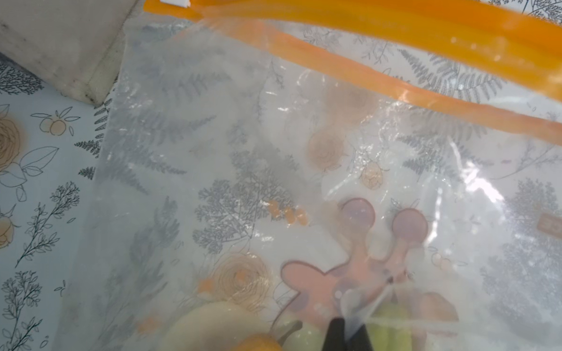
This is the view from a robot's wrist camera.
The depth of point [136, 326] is 24 centimetres.
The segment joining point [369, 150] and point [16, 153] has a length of 25 centimetres.
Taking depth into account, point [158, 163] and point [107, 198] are 4 centimetres apart.
